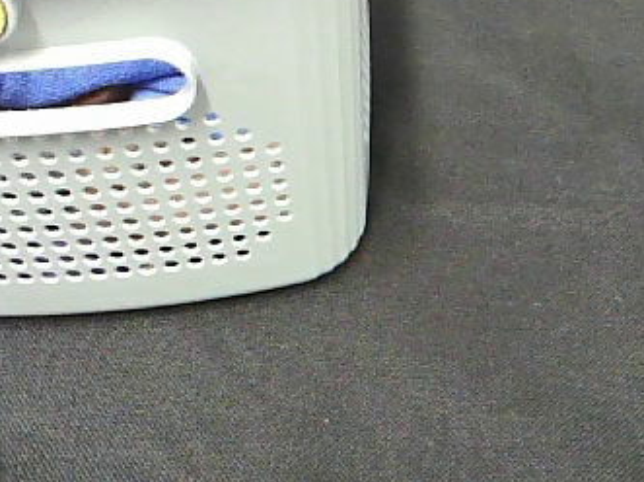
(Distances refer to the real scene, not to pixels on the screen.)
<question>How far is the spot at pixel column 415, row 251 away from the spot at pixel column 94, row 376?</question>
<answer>approx. 15.9 centimeters</answer>
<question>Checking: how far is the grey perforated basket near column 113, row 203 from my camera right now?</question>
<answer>approx. 38.8 centimeters</answer>
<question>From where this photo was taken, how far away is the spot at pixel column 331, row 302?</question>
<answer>approx. 45.2 centimeters</answer>
